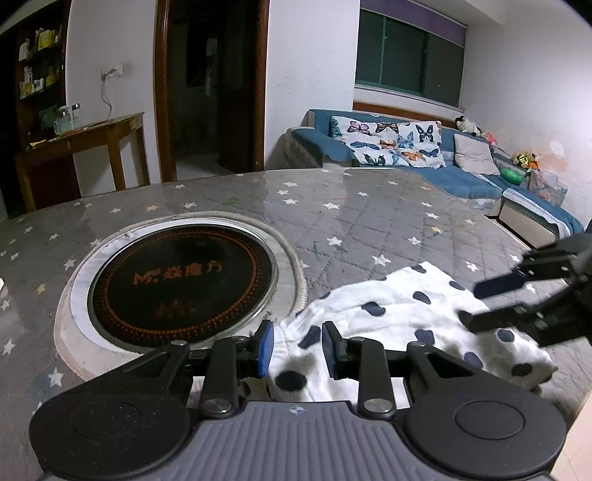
### Taking depth into account, what's the distance between point (388, 303) and point (370, 248) in millimetres? Digits only.
148

### Please give distance of point (439, 255) from point (233, 302). (in millimetres) Digits only.
286

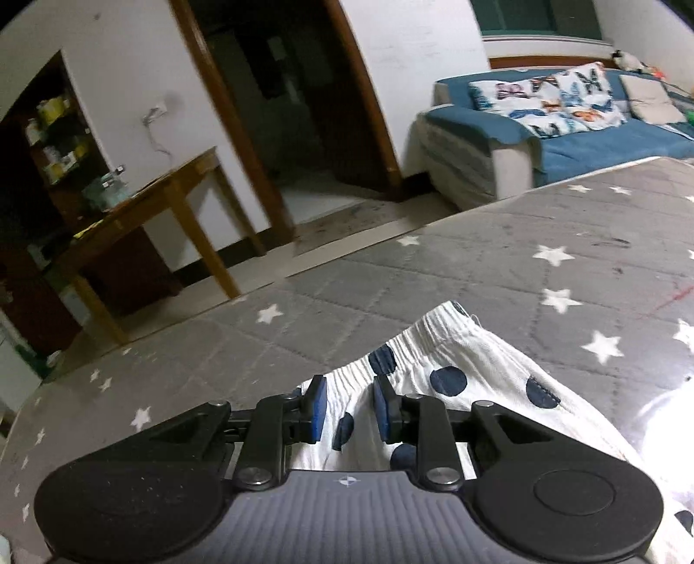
### Taking depth into account, what's the distance between point (325, 338) and point (310, 221) in millimetres? Digits only.
2050

### Please give distance of point (514, 201) from point (427, 480). (in millimetres) Digits only.
291

